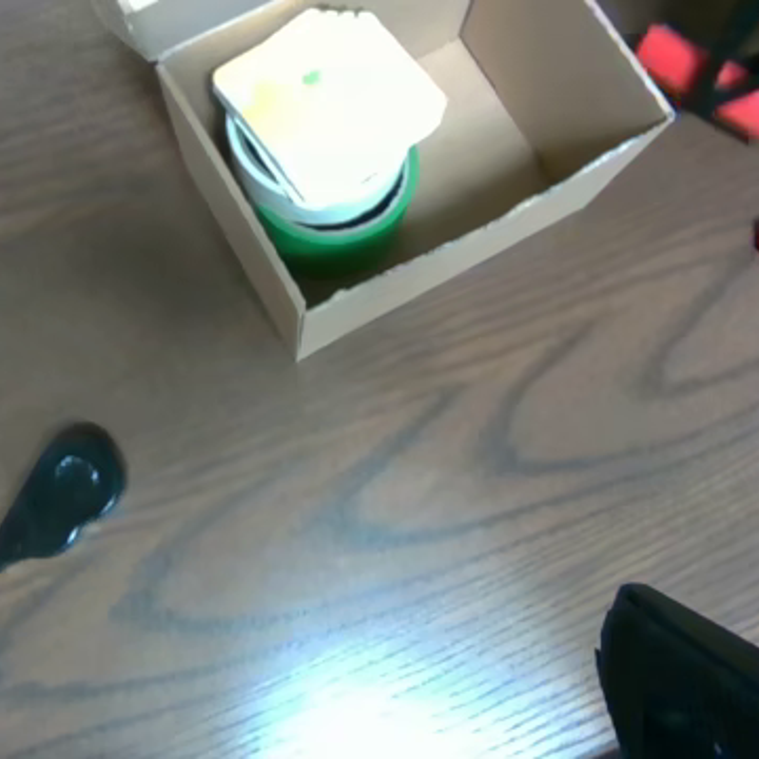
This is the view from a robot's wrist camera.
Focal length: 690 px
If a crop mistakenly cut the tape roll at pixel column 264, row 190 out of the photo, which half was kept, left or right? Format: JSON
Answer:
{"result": "right"}
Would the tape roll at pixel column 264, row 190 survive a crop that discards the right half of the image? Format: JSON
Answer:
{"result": "yes"}
